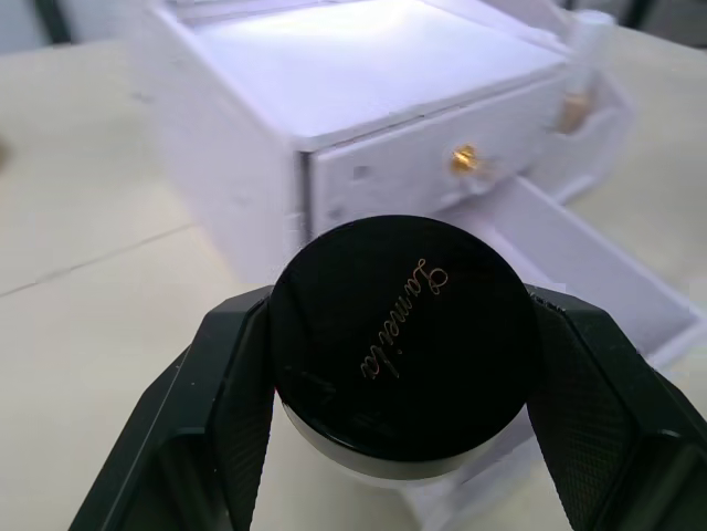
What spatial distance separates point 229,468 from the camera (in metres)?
0.062

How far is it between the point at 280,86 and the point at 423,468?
0.151 m

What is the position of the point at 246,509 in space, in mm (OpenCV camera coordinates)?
(-17, 40, 70)

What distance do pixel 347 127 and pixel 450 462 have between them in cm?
11.2

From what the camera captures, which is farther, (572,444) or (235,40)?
(235,40)

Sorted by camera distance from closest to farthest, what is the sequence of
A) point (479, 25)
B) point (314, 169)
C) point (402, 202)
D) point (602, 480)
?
point (602, 480) → point (314, 169) → point (402, 202) → point (479, 25)

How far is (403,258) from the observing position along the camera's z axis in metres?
0.083

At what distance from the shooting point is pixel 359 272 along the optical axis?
0.082 meters

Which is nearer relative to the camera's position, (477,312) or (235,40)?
(477,312)

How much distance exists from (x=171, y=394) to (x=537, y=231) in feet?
0.718

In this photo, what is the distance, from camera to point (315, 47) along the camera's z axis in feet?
0.688

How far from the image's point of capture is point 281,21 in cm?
23.1

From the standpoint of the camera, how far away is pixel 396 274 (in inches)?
3.21

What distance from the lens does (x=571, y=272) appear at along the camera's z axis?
226 mm

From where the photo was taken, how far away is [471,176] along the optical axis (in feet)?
0.684

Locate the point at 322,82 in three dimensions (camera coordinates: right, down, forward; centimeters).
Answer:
(-1.2, -7.3, 17.7)

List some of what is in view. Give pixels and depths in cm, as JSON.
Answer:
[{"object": "compact", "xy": [404, 343], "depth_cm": 7.6}]
